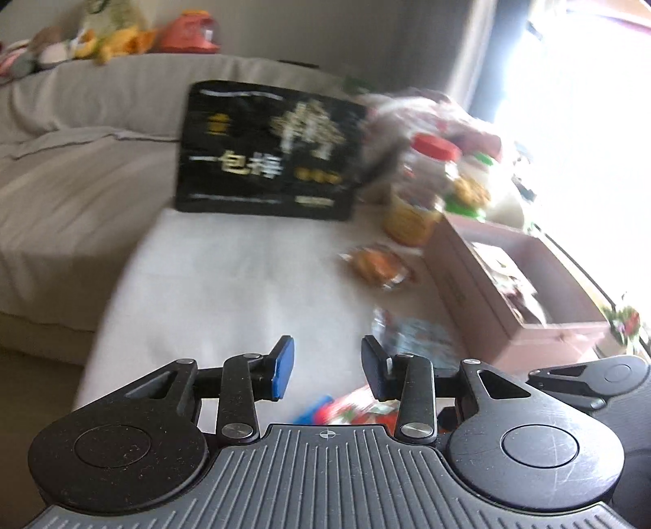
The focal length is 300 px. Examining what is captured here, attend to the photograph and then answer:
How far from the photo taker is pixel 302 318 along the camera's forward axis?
0.263m

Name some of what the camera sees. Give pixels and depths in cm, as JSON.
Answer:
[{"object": "green-based jar", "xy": [467, 191], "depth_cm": 39.5}]

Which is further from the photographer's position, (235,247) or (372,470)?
(235,247)

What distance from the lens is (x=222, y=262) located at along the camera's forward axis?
0.296 meters

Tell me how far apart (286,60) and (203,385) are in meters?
1.167

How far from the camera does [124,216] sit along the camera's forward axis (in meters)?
0.437

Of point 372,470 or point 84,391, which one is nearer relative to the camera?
point 372,470

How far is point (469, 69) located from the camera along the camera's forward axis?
67.1 cm

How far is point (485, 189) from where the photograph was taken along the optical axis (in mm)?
397

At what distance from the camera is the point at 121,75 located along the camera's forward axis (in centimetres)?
65.6

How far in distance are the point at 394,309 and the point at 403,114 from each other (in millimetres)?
374

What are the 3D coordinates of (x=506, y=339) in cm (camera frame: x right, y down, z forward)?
(15.4, 6.1, 22.3)

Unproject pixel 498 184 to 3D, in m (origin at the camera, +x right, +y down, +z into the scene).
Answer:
(0.260, -0.127, 0.396)

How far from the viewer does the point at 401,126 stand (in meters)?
0.463

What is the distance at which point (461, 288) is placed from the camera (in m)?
0.301

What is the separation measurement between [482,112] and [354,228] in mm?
911

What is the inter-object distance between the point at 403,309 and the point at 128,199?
50.8 cm

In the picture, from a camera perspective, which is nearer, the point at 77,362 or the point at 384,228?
the point at 384,228
